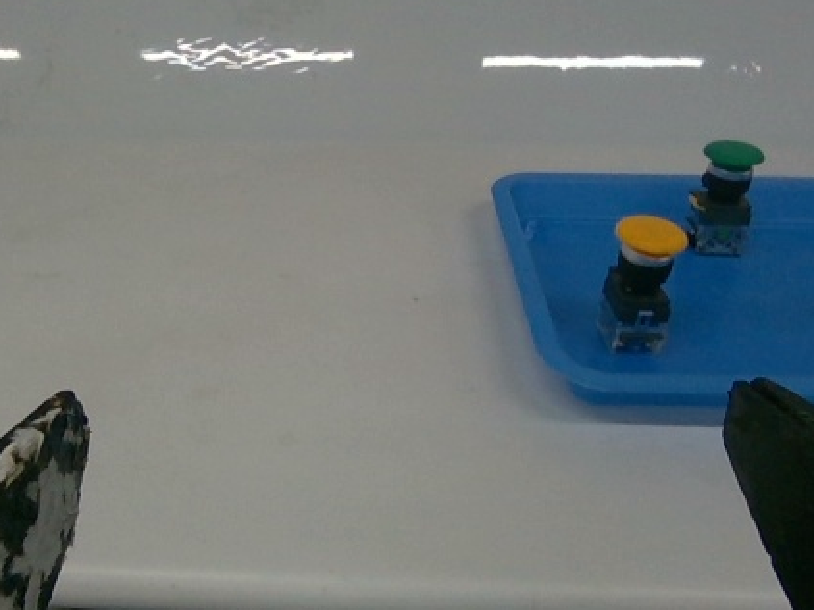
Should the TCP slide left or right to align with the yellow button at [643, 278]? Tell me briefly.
Right for the yellow button at [643, 278].
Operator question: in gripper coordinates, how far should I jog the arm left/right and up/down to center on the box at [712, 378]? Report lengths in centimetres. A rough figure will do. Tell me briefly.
Move 19 centimeters to the right and 20 centimeters down.
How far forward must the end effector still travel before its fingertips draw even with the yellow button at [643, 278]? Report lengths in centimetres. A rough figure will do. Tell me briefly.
29 centimeters forward.
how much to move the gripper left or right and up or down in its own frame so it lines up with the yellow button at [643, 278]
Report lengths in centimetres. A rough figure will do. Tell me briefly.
Move 16 centimeters to the right and 17 centimeters down.
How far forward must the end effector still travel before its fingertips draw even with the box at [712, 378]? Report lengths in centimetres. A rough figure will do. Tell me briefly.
Roughly 23 centimeters ahead of the tips.
